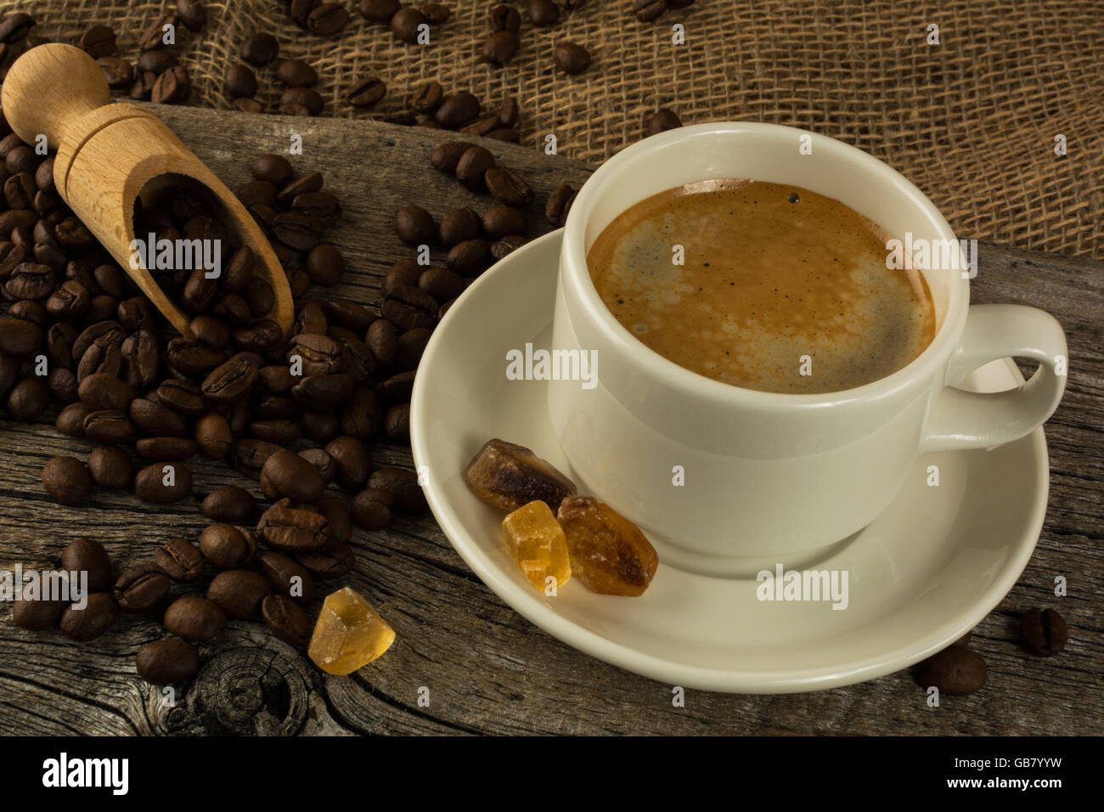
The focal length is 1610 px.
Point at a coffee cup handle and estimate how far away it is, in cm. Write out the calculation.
Location: (1011, 403)
Endpoints: (948, 450), (1047, 312)
Span in pixels = √((1047 - 948)² + (450 - 312)²) = 170 px
Physical span ≈ 3.1 cm
Depth = focal length × physical span / span in pixels = 1610 × 3.1 / 170 = 29.4 cm
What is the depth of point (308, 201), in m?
0.403
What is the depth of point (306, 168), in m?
0.423
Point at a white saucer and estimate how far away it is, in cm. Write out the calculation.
Location: (698, 611)
Endpoints: (411, 425), (989, 611)
Span in pixels = √((989 - 411)² + (611 - 425)²) = 607 px
Physical span ≈ 11.5 cm
Depth = focal length × physical span / span in pixels = 1610 × 11.5 / 607 = 30.5 cm
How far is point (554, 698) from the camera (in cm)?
32.2
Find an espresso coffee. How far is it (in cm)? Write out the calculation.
Location: (762, 286)
Endpoints: (589, 250), (934, 326)
Span in pixels = √((934 - 589)² + (326 - 250)²) = 353 px
Physical span ≈ 6.7 cm
Depth = focal length × physical span / span in pixels = 1610 × 6.7 / 353 = 30.6 cm
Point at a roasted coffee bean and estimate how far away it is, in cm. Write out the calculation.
Location: (953, 672)
Endpoints: (916, 673), (985, 671)
Span in pixels = √((985 - 916)² + (673 - 671)²) = 69 px
Physical span ≈ 1.4 cm
Depth = focal length × physical span / span in pixels = 1610 × 1.4 / 69 = 32.7 cm
